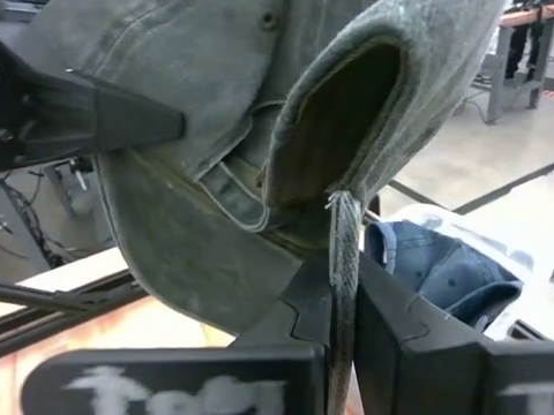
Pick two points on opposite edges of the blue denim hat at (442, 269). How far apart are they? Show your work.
Actual size: about 15.6 cm
Endpoints: (369, 226), (503, 306)
Apparent size = sqrt((503 - 369)^2 + (306 - 226)^2) = 156 px
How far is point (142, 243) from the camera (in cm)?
17.7
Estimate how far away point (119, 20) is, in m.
0.151
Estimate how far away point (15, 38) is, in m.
0.141
